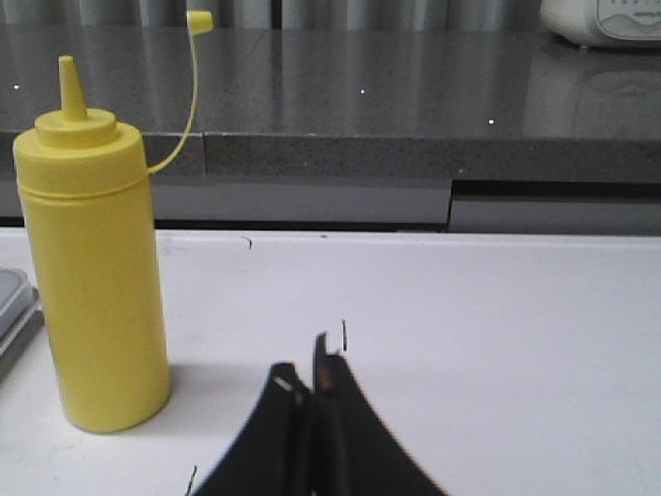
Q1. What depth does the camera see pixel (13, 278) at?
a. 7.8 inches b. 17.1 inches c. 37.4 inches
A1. b.

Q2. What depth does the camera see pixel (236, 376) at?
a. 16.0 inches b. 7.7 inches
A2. a.

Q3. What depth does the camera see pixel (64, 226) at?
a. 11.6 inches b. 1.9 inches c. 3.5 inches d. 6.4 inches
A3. a.

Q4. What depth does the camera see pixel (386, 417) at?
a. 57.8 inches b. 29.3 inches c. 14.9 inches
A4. c.

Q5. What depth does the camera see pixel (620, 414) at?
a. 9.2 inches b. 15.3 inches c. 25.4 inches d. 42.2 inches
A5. b.

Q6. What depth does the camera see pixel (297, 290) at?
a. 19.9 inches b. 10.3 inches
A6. a.

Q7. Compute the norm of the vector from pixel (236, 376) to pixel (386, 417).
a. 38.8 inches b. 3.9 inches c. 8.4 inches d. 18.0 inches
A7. b.

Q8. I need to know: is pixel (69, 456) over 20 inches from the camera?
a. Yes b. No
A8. b.

